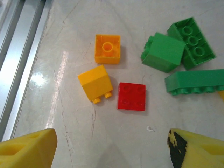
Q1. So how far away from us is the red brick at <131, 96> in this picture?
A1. About 16.0 cm.

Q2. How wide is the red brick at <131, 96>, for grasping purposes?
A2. About 3.2 cm.

